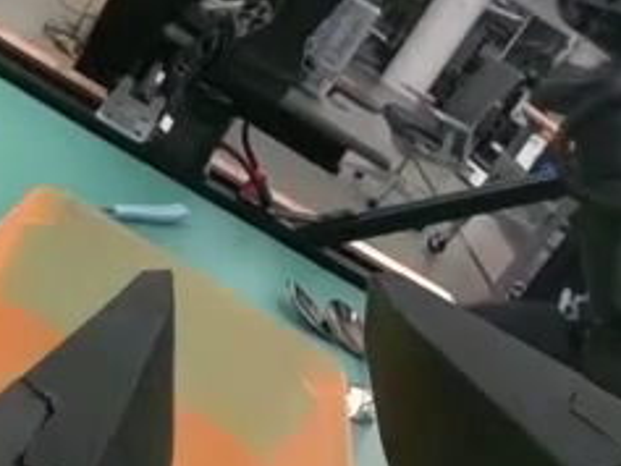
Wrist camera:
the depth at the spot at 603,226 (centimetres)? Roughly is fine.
40 centimetres.
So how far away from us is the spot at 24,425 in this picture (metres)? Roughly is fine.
0.07 metres.
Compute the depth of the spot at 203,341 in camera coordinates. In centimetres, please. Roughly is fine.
46 centimetres.
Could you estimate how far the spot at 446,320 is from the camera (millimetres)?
93 millimetres.
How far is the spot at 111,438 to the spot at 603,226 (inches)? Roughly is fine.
14 inches.
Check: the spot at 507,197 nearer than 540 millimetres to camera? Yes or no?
No.
